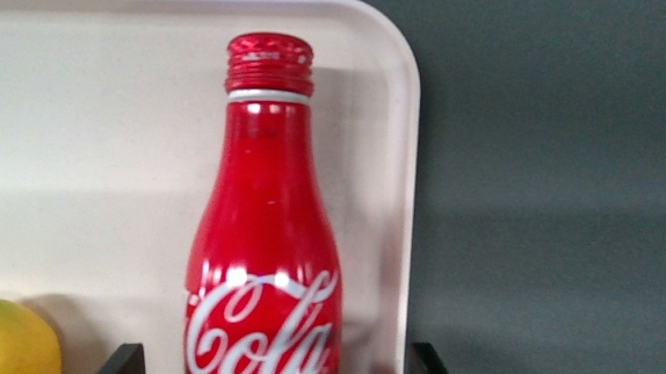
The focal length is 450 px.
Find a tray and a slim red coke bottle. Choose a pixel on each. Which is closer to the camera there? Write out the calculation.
Tray: pixel (74, 103), depth: about 17.9 cm
Slim red coke bottle: pixel (262, 336), depth: about 12.6 cm
Comparison: 12.6 < 17.9
Closer to the camera: slim red coke bottle
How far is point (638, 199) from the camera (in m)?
0.171
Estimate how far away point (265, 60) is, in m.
0.136
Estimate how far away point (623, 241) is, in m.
0.172
